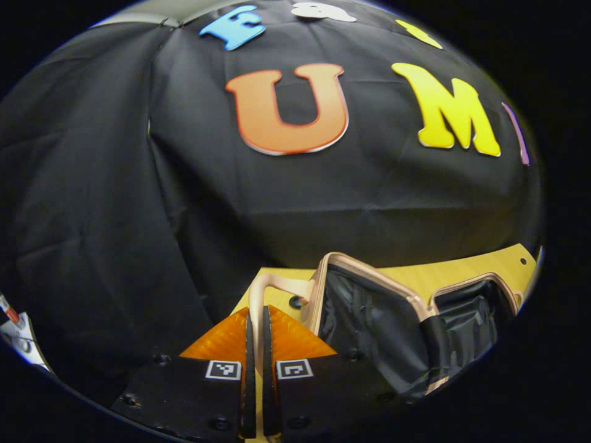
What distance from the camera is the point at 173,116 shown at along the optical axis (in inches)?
16.41

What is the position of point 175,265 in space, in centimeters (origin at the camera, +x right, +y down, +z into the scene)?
(-32.4, 14.0, 45.0)

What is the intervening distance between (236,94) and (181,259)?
1.812 feet

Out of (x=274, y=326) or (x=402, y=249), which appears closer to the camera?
(x=274, y=326)

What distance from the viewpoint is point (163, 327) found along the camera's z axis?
40.2 cm

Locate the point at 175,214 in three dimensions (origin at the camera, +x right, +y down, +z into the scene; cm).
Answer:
(-33.4, -2.4, 47.0)

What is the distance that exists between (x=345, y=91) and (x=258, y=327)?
1.809ft

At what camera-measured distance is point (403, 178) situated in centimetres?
42.5

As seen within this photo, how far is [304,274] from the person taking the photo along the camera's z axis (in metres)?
0.502

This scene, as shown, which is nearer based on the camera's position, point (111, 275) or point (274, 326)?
point (274, 326)

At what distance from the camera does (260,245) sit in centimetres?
53.0

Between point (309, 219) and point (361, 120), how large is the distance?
314 millimetres

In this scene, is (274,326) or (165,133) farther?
(165,133)

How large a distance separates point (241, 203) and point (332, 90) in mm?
422

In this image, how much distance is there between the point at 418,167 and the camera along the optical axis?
408mm

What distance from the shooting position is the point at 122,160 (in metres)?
0.338

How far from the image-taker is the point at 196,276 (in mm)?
527
